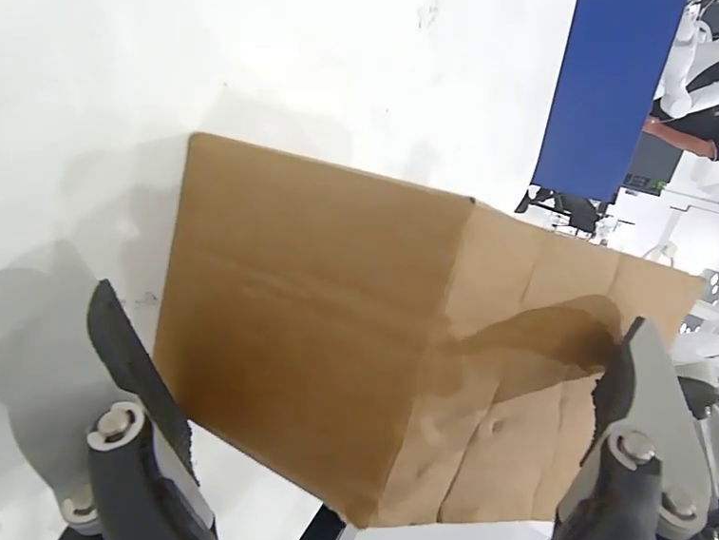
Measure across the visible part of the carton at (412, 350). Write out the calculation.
Physical size ≈ 7.9 cm
Opposite edges: (369, 528), (451, 193)
Apparent size = sqrt((451 - 369)^2 + (528 - 193)^2) = 345 px
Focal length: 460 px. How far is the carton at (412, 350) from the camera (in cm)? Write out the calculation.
Distance from the camera = focal length * physical size / apparent size = 460 * 7.9 / 345 = 10.5 cm
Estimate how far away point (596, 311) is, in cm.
12.9
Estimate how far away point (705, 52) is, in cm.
190.4
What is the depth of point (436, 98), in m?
0.259
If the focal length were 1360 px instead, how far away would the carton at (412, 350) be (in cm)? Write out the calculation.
Distance from the camera = focal length * physical size / apparent size = 1360 * 7.9 / 345 = 31.1 cm
